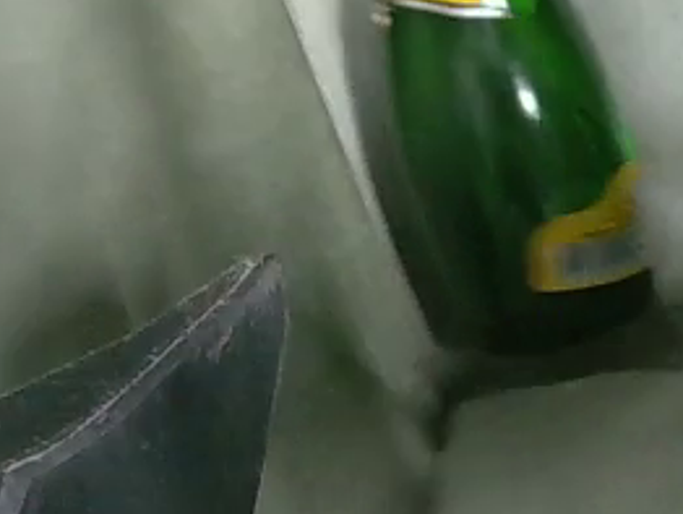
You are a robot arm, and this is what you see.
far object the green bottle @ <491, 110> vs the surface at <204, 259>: The green bottle @ <491, 110>.
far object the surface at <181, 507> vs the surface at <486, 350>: The surface at <486, 350>.
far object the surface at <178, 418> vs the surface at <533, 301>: The surface at <533, 301>.
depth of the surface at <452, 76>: 28.3cm.
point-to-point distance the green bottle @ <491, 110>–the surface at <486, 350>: 7.3cm.
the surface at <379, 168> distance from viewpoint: 31.7cm.
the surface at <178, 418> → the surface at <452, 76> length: 19.3cm.
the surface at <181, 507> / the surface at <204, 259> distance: 12.4cm.
